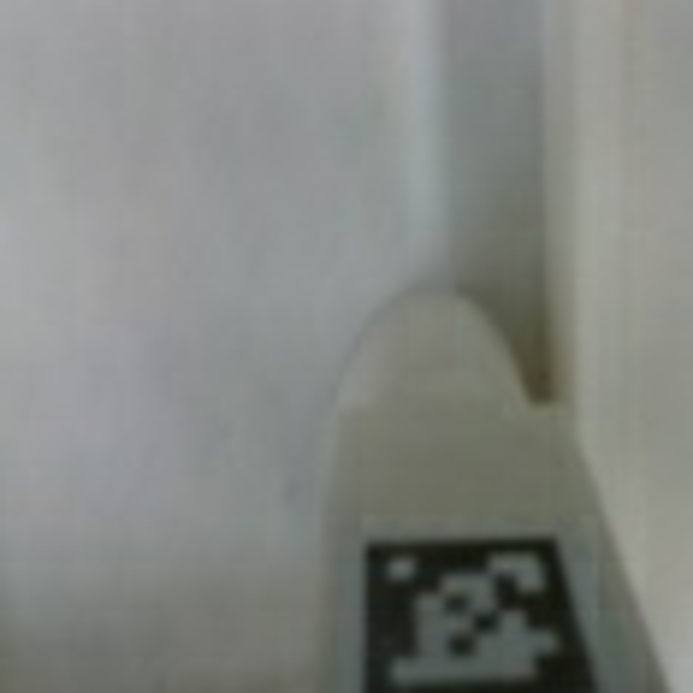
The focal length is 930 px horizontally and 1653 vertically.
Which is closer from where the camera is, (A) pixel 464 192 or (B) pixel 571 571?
(B) pixel 571 571

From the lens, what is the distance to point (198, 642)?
158mm

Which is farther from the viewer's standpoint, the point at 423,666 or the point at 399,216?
the point at 399,216

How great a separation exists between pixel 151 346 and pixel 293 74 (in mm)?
33

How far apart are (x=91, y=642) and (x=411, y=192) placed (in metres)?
0.067

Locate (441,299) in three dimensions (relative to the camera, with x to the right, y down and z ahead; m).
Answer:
(0.015, -0.004, 0.148)

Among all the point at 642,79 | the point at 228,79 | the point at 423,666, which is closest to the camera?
the point at 423,666

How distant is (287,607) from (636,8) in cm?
7.9

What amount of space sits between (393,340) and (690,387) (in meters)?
0.046

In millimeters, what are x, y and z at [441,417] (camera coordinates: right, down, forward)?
(12, 5, 123)

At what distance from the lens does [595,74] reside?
0.116 m

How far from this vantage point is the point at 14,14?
0.472ft

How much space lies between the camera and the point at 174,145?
0.146 m

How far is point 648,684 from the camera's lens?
0.273 feet

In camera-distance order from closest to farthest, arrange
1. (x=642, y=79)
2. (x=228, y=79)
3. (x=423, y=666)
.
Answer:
(x=423, y=666), (x=642, y=79), (x=228, y=79)

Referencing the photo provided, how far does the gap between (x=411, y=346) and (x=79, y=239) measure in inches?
2.00

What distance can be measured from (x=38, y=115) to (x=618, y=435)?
3.48 inches

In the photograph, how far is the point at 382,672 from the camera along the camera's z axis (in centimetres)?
8.7

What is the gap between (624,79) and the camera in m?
0.116

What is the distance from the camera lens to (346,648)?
90 millimetres

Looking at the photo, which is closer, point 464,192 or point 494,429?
point 494,429

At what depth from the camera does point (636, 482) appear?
125 mm

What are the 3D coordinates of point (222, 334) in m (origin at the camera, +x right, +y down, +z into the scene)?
(-0.019, -0.001, 0.151)
